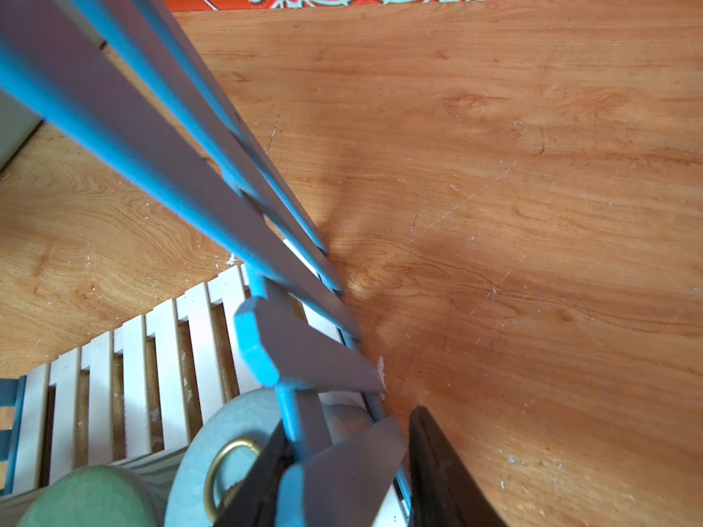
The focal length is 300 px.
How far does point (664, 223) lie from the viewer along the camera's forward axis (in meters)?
0.211

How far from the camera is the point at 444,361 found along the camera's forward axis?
21.2cm

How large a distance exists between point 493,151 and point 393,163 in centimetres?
9.1

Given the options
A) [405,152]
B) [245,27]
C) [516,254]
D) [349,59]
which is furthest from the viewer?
[245,27]

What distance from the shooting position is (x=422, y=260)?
0.794 feet

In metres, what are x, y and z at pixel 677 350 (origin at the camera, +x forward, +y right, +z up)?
(0.184, 0.207, -0.051)

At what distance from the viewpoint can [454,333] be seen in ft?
0.713

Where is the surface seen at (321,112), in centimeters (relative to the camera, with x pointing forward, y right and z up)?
(33.1, -3.3, 16.0)

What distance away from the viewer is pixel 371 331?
230 mm

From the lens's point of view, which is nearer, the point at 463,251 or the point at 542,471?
the point at 542,471

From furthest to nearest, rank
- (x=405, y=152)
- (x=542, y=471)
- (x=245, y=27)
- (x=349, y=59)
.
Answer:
(x=245, y=27) > (x=349, y=59) > (x=405, y=152) > (x=542, y=471)

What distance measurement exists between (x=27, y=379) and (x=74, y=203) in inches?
7.89

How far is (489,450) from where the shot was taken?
0.618ft

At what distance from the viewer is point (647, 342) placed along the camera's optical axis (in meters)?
0.189

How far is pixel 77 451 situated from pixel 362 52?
1.513 feet

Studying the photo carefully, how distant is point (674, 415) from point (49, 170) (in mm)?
684

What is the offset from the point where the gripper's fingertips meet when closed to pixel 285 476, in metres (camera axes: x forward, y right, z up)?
(-0.030, -0.017, 0.005)

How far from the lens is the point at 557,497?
0.173 metres

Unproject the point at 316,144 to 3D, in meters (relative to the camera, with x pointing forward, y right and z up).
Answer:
(0.313, -0.037, 0.119)

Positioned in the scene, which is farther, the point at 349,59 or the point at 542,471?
the point at 349,59

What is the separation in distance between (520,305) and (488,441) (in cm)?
8.9

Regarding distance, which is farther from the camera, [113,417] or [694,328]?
[113,417]

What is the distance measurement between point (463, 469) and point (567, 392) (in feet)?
0.560

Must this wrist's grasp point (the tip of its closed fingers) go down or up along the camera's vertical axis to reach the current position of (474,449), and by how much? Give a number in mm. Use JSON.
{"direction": "down", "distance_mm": 62}

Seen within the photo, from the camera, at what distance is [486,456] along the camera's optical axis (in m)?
0.187

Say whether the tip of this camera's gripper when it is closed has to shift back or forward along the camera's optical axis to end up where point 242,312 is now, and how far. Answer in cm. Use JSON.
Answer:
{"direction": "back", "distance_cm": 2.8}

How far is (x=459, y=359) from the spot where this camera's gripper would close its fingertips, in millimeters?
137
